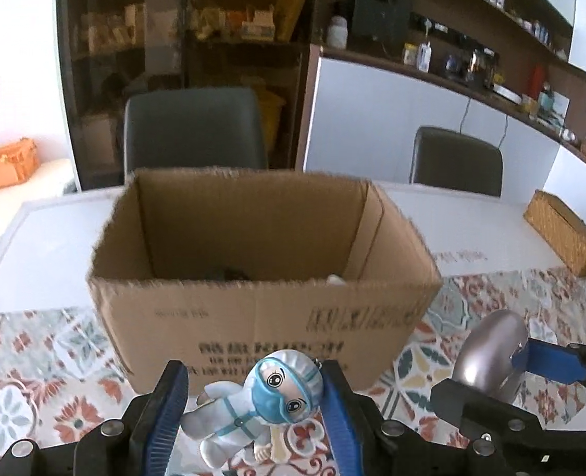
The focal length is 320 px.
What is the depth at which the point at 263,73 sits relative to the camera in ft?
3.579

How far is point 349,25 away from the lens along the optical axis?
1143mm

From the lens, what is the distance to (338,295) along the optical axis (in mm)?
187

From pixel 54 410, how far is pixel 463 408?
1.075ft

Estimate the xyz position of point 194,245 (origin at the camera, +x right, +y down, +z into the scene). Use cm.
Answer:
(-10.3, 0.6, 32.3)

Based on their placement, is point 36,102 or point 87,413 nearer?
point 87,413

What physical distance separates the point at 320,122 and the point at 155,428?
107.8 centimetres

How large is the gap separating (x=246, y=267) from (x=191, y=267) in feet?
0.200

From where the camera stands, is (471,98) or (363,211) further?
(471,98)

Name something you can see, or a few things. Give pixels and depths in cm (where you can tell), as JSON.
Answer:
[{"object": "small figurine", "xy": [250, 415], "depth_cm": 8.8}, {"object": "orange container", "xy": [5, 165], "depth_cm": 92.3}, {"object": "woven basket", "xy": [563, 233]}, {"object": "open cardboard box", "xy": [261, 292], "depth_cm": 17.6}, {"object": "silver case", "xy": [490, 355], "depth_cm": 11.7}]

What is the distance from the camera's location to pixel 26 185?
0.985m

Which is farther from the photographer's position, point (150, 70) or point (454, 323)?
point (150, 70)

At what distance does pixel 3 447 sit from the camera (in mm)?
155

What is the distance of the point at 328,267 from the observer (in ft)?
1.223

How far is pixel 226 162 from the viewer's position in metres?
0.857

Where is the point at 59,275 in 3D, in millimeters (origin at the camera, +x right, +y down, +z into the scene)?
(-311, 40, 344)

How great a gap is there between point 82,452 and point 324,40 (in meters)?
1.359

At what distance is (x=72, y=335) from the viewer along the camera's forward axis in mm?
279
